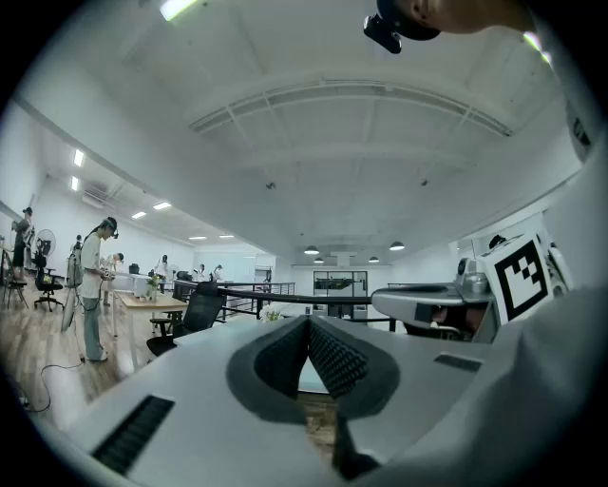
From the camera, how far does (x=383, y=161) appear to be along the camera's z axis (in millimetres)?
2546

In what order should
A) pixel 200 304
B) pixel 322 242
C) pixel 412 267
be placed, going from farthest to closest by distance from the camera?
1. pixel 322 242
2. pixel 412 267
3. pixel 200 304

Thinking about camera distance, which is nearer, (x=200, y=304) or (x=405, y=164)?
(x=200, y=304)

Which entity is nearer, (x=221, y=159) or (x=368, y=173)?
(x=221, y=159)

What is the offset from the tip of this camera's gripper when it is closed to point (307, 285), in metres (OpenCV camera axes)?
(0.178, 2.179, 7.378)

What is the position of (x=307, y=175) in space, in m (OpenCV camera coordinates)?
(0.081, -1.605, 3.150)

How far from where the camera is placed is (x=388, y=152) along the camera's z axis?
91.06 inches

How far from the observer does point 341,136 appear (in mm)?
2186

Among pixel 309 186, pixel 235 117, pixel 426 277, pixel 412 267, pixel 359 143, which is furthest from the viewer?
pixel 412 267

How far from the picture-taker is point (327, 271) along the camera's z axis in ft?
25.112

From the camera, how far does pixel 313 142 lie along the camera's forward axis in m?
2.346

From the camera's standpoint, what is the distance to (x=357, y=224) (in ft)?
16.802

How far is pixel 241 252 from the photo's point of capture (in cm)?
601.7

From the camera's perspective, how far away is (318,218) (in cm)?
487.2

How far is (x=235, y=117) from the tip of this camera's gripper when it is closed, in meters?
2.598

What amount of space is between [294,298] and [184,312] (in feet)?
4.551

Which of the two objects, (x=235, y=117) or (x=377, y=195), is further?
(x=377, y=195)

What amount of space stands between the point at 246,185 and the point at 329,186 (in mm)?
2053

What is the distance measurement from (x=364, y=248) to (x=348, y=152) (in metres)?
5.507

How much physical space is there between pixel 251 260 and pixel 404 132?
6296mm

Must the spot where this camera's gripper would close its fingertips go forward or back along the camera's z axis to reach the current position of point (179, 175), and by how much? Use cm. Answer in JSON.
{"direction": "forward", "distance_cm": 153.9}

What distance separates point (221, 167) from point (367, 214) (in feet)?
13.988

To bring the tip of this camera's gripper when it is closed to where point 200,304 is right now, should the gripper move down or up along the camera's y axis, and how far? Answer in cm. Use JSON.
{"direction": "down", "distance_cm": 64.3}

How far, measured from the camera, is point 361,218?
4680mm

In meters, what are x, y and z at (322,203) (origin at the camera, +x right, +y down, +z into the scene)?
(0.548, -1.210, 4.093)

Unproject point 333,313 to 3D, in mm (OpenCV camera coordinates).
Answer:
(1722, 3970, 7650)

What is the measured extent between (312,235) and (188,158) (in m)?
5.049
